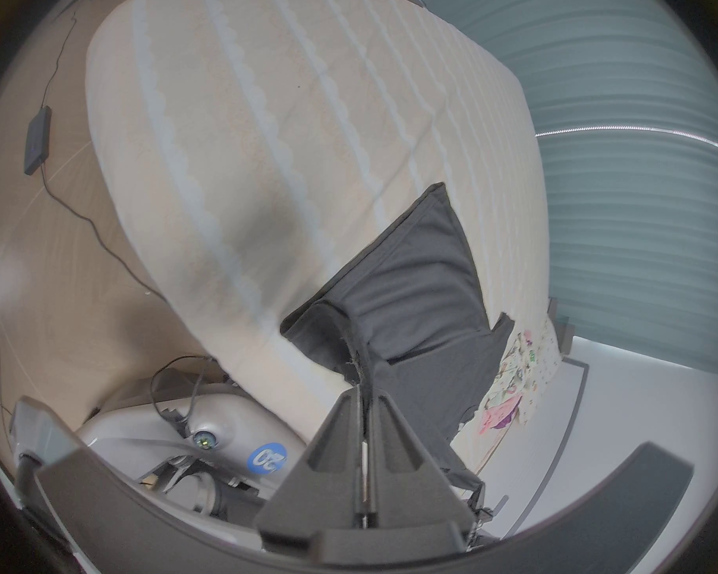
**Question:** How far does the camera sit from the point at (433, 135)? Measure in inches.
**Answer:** roughly 9.4 inches

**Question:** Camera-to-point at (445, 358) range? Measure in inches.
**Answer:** roughly 12.9 inches

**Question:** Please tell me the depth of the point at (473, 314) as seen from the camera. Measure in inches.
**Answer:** roughly 14.1 inches

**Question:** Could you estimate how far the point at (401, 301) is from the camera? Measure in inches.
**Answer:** roughly 9.5 inches

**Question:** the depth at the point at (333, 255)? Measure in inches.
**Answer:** roughly 7.4 inches

